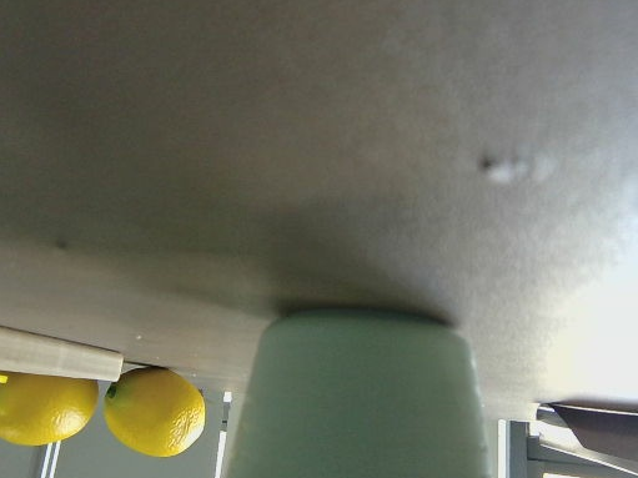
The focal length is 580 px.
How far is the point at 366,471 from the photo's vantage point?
118mm

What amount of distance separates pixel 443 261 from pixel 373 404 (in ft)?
0.15

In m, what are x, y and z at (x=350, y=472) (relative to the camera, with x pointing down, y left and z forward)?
(0.047, -0.006, 0.118)

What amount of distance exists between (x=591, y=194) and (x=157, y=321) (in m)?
0.16

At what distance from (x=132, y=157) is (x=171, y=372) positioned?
1.356 feet

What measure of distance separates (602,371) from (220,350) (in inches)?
6.38

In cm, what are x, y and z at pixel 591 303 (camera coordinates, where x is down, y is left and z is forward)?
(1.2, -5.2, 11.1)

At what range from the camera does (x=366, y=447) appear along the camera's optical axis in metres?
0.12

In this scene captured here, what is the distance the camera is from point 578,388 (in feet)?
0.91

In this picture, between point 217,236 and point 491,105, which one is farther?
point 217,236

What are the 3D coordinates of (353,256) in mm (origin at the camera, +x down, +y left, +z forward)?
(3, -6, 96)

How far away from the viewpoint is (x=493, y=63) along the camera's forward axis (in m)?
0.04

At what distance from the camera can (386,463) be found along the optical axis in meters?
0.12

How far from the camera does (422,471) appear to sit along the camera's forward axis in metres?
0.12

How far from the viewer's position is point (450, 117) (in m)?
0.05

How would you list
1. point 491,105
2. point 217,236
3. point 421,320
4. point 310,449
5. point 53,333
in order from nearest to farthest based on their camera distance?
point 491,105 → point 217,236 → point 310,449 → point 421,320 → point 53,333

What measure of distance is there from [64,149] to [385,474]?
9.0 centimetres

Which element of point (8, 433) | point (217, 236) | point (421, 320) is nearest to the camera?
point (217, 236)

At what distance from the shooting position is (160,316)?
18.5cm

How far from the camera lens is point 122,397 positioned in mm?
418

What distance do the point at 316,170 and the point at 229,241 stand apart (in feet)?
0.11

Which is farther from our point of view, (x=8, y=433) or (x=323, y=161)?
(x=8, y=433)

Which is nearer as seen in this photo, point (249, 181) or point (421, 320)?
point (249, 181)
